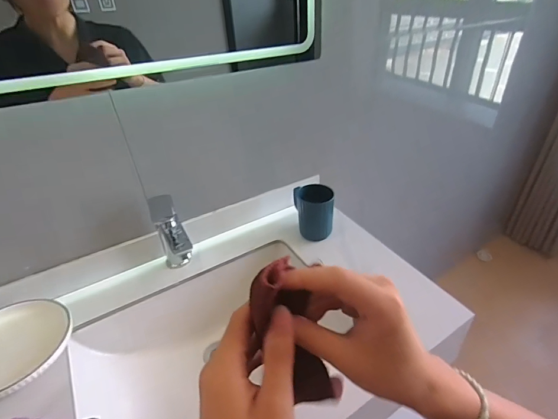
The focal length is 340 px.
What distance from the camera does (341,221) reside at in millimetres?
822

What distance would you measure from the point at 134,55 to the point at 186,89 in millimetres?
563

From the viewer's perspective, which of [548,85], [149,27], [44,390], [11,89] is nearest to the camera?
[44,390]

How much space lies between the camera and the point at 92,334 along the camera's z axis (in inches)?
28.58

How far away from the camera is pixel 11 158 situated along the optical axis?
73.4cm

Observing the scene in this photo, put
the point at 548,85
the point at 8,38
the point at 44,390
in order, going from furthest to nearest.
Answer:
the point at 548,85 → the point at 8,38 → the point at 44,390

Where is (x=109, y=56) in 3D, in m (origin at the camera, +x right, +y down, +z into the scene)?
(-0.456, -0.416, 0.981)

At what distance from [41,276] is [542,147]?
2.069 meters

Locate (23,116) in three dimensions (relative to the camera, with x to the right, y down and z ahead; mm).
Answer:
(-505, -185, 738)

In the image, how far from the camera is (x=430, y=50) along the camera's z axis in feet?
7.865

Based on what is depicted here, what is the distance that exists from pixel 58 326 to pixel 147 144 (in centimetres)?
45.6

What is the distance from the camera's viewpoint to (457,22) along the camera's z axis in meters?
2.090

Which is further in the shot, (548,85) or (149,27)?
(149,27)

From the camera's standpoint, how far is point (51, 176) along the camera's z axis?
77.6cm

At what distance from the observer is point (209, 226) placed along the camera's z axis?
2.913ft

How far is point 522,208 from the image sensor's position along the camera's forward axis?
190.3 cm

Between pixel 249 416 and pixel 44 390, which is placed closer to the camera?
pixel 249 416

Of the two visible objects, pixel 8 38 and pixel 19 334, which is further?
pixel 8 38

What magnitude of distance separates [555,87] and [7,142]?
199.4 centimetres

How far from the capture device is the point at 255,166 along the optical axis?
3.127ft

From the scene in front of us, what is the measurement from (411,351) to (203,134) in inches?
31.73

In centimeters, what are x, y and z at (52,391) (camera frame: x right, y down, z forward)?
(-34.1, 27.6, 55.7)

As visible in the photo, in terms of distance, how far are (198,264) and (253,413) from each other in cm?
58.0
